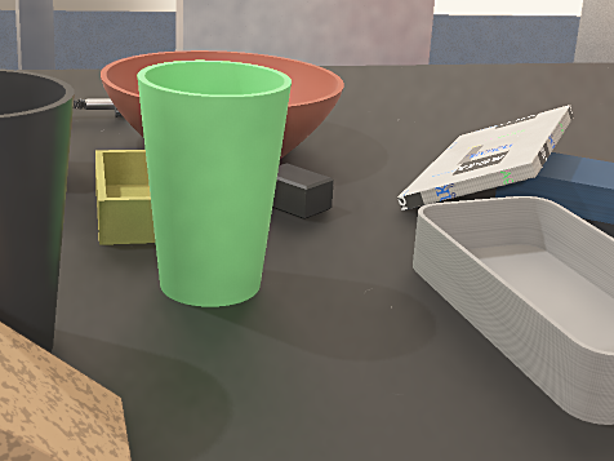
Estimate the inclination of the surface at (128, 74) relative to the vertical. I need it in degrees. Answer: 25°.
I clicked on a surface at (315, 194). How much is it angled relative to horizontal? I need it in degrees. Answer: 89°.
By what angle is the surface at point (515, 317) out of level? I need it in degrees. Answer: 90°.
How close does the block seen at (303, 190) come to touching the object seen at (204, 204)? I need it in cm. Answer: 7.2 centimetres.
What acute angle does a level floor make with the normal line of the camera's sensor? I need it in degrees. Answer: 22°.
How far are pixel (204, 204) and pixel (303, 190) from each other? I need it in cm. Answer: 12.9 centimetres.
